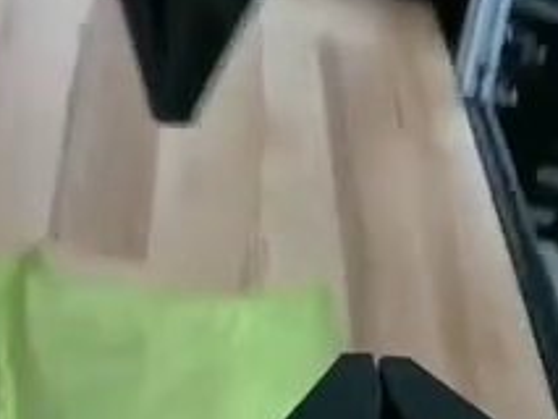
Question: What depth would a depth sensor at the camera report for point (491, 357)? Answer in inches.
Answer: 14.9 in.

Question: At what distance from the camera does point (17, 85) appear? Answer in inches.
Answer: 15.9 in.

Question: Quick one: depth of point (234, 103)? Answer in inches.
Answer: 17.8 in.

